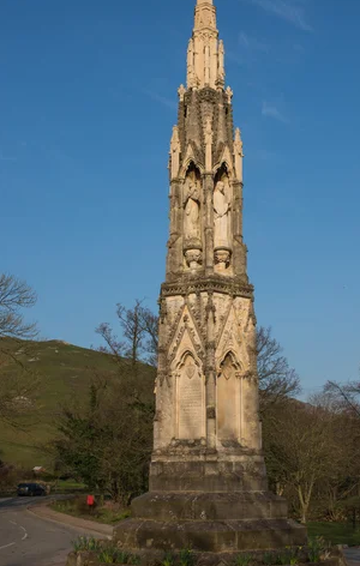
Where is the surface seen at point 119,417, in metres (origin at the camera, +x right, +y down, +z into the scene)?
(-2.96, 6.60, 32.82)

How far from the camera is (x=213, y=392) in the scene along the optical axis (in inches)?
488

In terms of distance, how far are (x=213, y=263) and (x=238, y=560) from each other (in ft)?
18.6

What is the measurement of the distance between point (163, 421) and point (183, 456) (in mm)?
788

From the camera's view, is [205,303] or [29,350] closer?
[205,303]

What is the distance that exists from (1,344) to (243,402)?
2435 centimetres

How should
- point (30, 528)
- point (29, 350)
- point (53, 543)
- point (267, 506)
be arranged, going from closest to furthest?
point (267, 506), point (53, 543), point (30, 528), point (29, 350)

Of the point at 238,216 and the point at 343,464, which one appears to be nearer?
the point at 238,216

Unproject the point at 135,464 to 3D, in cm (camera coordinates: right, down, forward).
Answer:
(-203, 823, 3034)

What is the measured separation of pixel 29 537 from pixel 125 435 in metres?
8.54

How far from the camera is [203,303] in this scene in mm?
13028

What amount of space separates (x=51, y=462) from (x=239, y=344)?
59.8 m

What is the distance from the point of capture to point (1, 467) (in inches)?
2921

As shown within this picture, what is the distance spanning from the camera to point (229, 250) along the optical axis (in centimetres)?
1384

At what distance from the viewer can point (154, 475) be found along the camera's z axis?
491 inches

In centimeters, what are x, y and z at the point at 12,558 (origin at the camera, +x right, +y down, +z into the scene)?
(-431, 709, 1733)

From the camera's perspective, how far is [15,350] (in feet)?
110

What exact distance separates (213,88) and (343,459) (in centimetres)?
2180

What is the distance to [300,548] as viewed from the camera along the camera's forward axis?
11230 millimetres

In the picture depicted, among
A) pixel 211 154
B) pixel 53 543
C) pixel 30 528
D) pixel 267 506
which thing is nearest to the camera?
pixel 267 506

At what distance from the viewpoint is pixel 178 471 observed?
40.2 ft

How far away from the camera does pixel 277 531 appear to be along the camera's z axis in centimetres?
1138

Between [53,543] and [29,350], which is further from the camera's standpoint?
[29,350]
